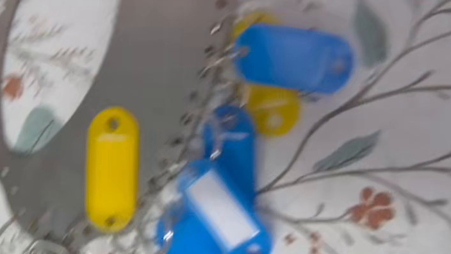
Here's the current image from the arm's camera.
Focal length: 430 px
The blue plastic tag @ (232, 222), as compared with the yellow key tag @ (112, 156), is found further to the right in the image.
The blue plastic tag @ (232, 222) is the target; the vertical direction the yellow key tag @ (112, 156) needs to travel in the image is down.
